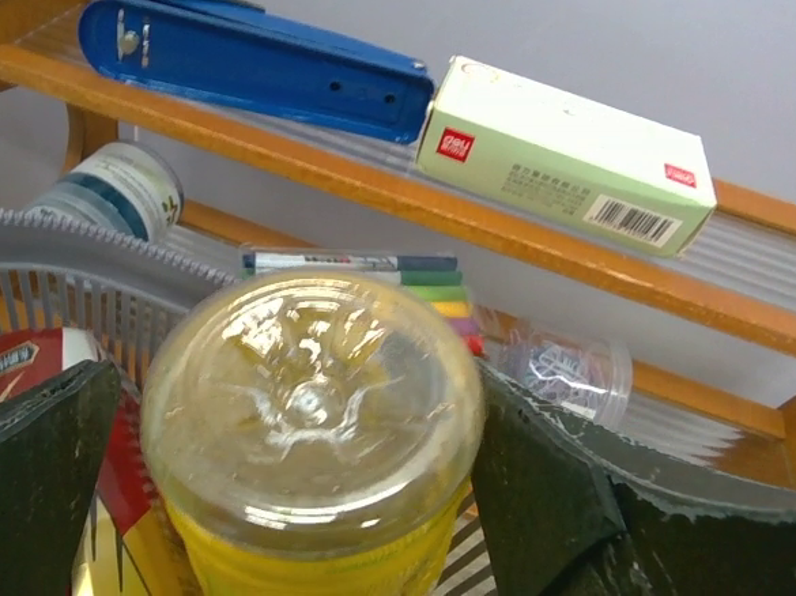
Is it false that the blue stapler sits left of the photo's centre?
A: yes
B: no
B: no
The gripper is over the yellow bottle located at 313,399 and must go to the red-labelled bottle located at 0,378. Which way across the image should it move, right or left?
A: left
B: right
A: left
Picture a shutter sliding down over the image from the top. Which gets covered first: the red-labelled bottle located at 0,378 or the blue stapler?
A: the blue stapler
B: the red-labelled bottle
A: the blue stapler
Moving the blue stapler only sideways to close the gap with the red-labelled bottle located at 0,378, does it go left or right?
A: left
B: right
A: left
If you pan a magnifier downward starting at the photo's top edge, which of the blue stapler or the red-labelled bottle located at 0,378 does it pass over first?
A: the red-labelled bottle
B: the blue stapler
B: the blue stapler
